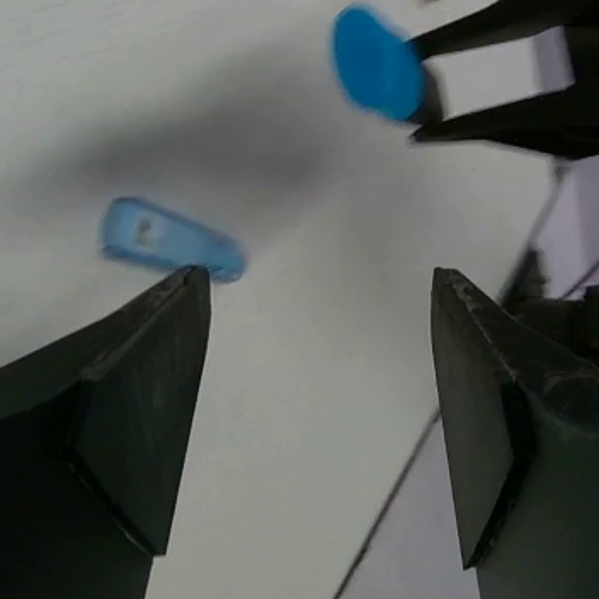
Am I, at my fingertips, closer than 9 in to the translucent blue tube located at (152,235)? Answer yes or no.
Yes.

